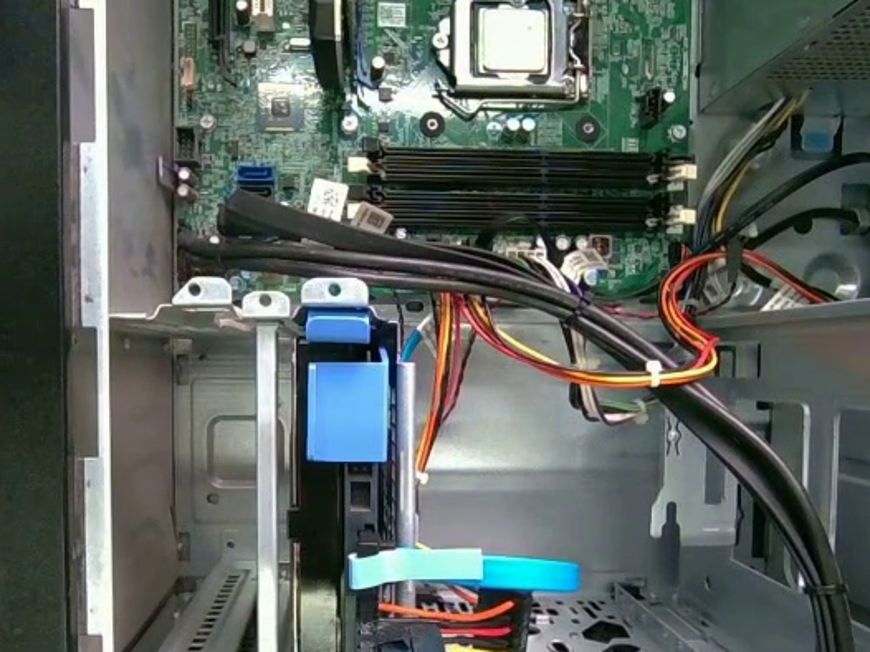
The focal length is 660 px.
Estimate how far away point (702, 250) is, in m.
0.294
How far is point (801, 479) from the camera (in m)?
0.236
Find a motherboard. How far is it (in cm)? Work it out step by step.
Pixel: (427, 111)
Edge pixels: (176, 142), (687, 142)
Size in the image = 687 - 176 = 511 px
True size ≈ 24.3 cm
Depth = focal length · true size / size in the image = 660 · 24.3 / 511 = 31.4 cm
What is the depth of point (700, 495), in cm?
27.8
